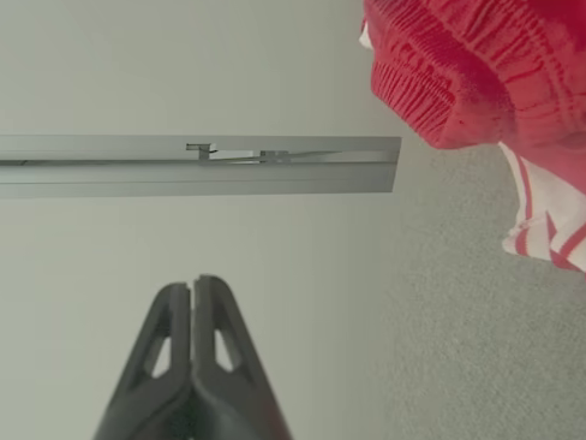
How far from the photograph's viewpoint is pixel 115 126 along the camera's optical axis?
670mm

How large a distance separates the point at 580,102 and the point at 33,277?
0.682 m

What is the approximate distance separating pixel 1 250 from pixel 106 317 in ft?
0.529

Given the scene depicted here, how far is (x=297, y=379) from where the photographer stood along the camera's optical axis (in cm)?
82.0

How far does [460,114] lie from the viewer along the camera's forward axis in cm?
22.5

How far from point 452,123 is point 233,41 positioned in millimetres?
468

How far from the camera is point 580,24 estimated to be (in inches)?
7.39

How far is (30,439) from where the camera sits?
0.803 metres

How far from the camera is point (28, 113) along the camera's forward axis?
648 millimetres

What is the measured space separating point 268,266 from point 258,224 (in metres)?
0.058

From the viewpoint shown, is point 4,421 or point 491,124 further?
point 4,421

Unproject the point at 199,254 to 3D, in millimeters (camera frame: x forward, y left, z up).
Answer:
(739, 119, -42)

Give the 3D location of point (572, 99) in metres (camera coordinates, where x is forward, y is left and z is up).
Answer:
(0.195, -0.082, 0.036)

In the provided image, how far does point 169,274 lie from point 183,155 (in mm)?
150

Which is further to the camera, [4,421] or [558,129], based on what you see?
[4,421]

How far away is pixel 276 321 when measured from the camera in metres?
0.785

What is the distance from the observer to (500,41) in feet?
0.652

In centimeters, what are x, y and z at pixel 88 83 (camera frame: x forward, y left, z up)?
(64.7, 23.2, 15.6)

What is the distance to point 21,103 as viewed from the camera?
0.643 metres

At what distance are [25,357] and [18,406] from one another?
86 millimetres
